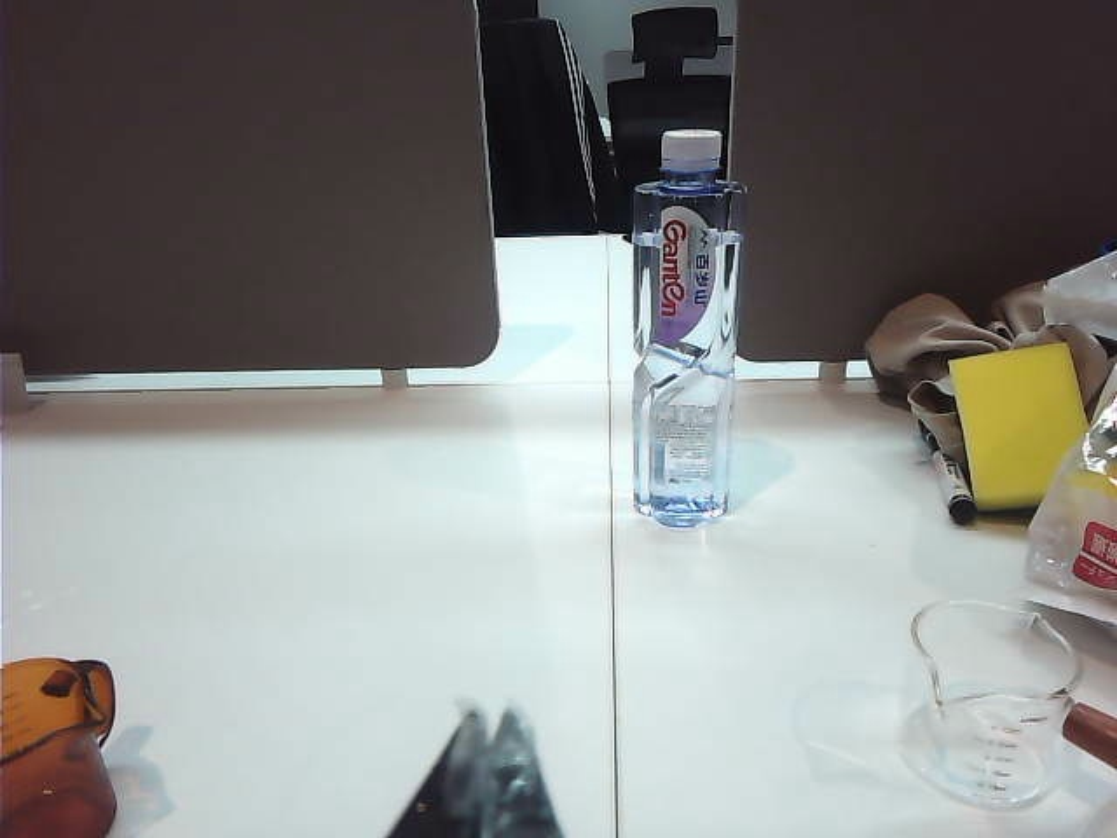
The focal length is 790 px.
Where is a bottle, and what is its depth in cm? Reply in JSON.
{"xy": [688, 213], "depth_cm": 42.3}
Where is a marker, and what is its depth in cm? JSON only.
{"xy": [955, 493], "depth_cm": 49.8}
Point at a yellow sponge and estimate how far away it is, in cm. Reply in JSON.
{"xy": [1021, 414], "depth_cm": 49.1}
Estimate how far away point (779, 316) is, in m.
0.682
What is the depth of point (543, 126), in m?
2.504
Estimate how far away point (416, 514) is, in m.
0.525
